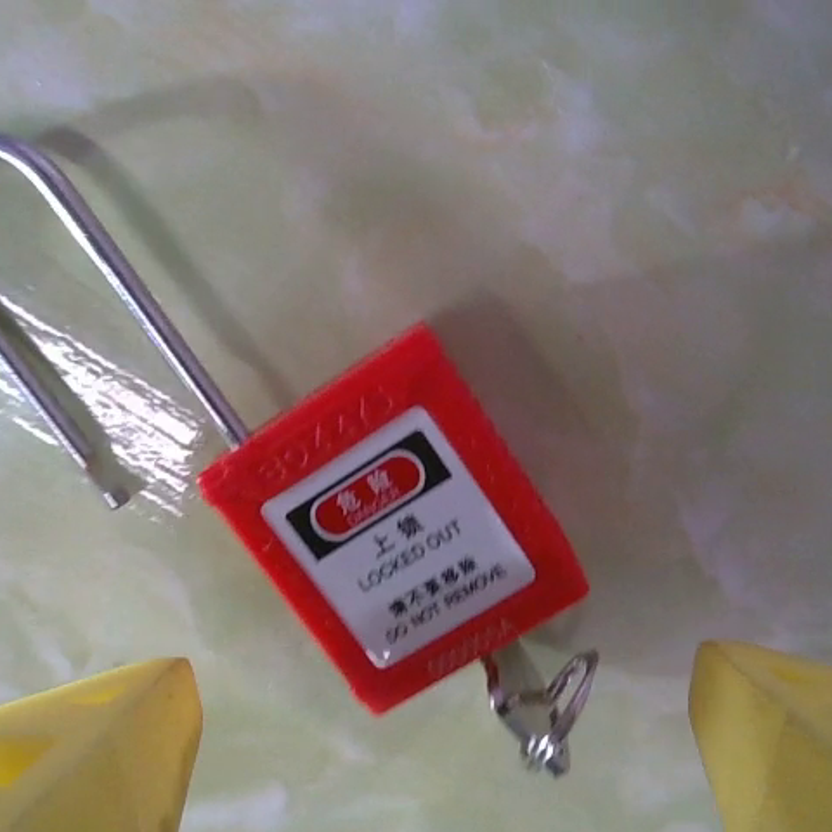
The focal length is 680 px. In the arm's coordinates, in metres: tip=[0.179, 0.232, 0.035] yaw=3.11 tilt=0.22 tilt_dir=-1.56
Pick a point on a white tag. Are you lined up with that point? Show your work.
White tag: pixel (396, 533)
Going straight down, the gripper lands at: (442, 655)
Offset right in the picture ≈ -0.007 m
Offset up in the picture ≈ 0.019 m
Picture right, in the arm's axes = (cos(yaw), sin(yaw)) = (cos(3.11), sin(3.11)) = (-1.000, 0.032)
Picture up, in the arm's axes = (-sin(yaw), cos(yaw)) = (-0.032, -1.000)
Move = offset right × picture right + offset up × picture up = -0.007 × (-1.000, 0.032) + 0.019 × (-0.032, -1.000) = (0.006, -0.019) m
Goal = tip + move = (0.179, 0.232) + (0.006, -0.019) = (0.185, 0.213) m
Distance to move = √(0.006² + (-0.019)²) = 0.01992 m
Lined up (within 0.02 m)? 0.01992 < 0.02, so yes
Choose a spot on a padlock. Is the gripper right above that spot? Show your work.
Padlock: pixel (380, 501)
Going straight down, the gripper lands at: (442, 655)
Offset right in the picture ≈ -0.008 m
Offset up in the picture ≈ 0.024 m
Picture right, in the arm's axes = (cos(yaw), sin(yaw)) = (cos(3.11), sin(3.11)) = (-1.000, 0.032)
Picture up, in the arm's axes = (-sin(yaw), cos(yaw)) = (-0.032, -1.000)
Move = offset right × picture right + offset up × picture up = -0.008 × (-1.000, 0.032) + 0.024 × (-0.032, -1.000) = (0.007, -0.024) m
Goal = tip + move = (0.179, 0.232) + (0.007, -0.024) = (0.186, 0.208) m
Distance to move = √(0.007² + (-0.024)²) = 0.025 m
Lined up (within 0.02 m)? 0.025 ≥ 0.02, so no
